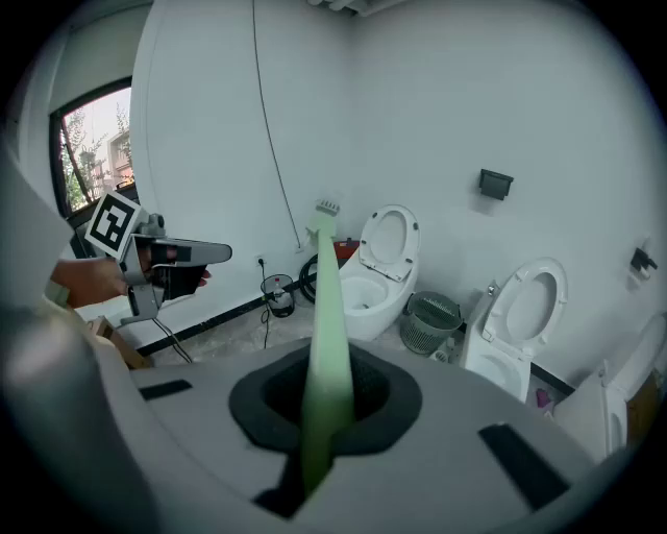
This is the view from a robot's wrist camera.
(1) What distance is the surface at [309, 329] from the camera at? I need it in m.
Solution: The depth is 1.102 m.
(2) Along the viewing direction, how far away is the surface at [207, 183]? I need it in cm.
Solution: The camera is 71.9 cm from the surface at [207, 183].
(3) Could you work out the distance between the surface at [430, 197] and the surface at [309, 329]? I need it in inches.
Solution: 49.9 in
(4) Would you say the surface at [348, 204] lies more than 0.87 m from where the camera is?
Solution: Yep
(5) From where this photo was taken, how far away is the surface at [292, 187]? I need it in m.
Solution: That's 1.079 m.
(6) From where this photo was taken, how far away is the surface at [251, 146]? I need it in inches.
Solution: Looks like 31.1 in.
